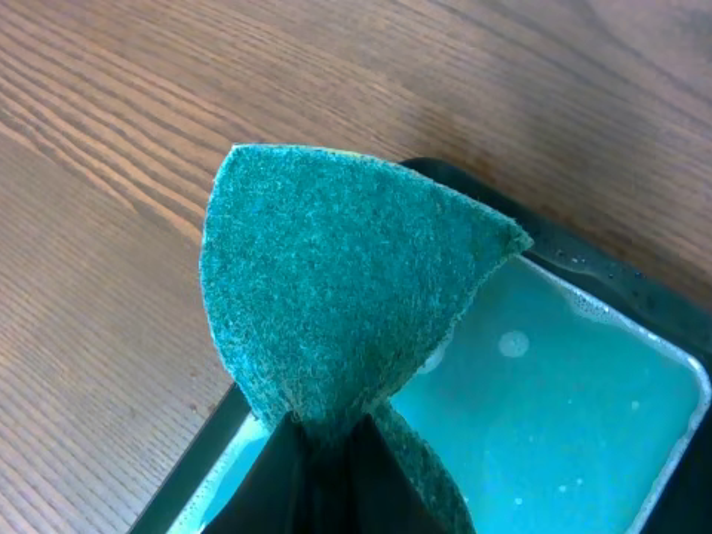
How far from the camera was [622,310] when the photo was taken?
0.772 feet

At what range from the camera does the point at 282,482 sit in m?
0.065

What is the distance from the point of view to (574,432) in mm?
229

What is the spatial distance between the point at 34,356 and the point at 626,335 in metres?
0.309

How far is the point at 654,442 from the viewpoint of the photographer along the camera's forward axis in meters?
0.226

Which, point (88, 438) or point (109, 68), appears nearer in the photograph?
point (88, 438)

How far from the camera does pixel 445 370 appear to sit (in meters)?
0.239

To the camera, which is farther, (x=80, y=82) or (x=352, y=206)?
(x=80, y=82)

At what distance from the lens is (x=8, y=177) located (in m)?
0.283

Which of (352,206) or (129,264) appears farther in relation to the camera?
(129,264)

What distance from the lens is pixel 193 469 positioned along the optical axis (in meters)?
0.223

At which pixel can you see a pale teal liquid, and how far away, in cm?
(546, 408), 23.2 cm

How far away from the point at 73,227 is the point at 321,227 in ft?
0.781

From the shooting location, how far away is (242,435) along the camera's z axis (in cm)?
23.6

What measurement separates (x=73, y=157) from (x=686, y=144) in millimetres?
347

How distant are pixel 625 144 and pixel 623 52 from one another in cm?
5.6

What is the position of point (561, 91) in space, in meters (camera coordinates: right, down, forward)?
(0.113, -0.098, 0.274)

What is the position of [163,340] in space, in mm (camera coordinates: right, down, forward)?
(-104, 40, 254)
